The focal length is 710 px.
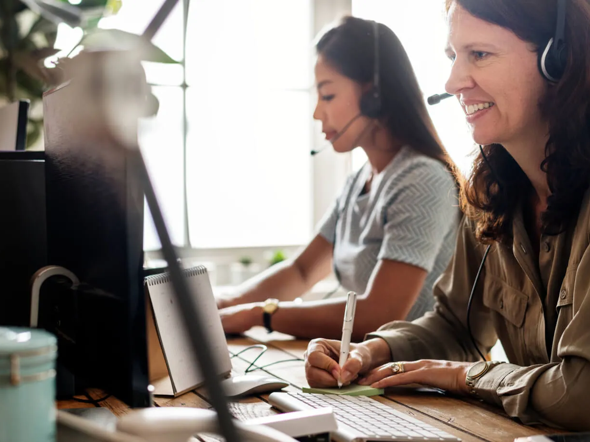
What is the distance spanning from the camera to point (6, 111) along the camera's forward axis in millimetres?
1711

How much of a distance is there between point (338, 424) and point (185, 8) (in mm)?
496

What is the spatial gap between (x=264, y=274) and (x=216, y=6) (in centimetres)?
125

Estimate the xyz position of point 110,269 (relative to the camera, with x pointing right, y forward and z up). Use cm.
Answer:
(-20, 77, -5)

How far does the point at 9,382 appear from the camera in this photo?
474 mm

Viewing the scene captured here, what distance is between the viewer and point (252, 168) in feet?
9.76

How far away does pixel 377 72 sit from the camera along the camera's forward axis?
1841mm

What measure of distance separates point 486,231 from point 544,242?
0.15 m

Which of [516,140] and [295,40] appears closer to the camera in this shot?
[516,140]

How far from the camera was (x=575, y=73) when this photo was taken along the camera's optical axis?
106 centimetres

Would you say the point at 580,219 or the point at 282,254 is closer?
the point at 580,219

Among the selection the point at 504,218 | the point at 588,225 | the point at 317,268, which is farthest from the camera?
the point at 317,268

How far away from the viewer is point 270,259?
116 inches

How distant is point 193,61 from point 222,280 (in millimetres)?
906

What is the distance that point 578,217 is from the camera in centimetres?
105

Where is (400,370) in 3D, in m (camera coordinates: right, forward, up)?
(0.16, 1.09, -0.23)

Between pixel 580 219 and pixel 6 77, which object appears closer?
pixel 580 219

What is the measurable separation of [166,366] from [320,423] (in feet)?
1.16

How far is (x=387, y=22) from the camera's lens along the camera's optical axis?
2.66 meters

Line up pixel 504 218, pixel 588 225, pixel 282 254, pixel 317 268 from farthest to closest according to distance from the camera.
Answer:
pixel 282 254, pixel 317 268, pixel 504 218, pixel 588 225

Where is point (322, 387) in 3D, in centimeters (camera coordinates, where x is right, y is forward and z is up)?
(4, 107, -25)

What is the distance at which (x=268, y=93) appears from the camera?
9.86ft

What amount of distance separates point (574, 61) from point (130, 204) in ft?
2.38
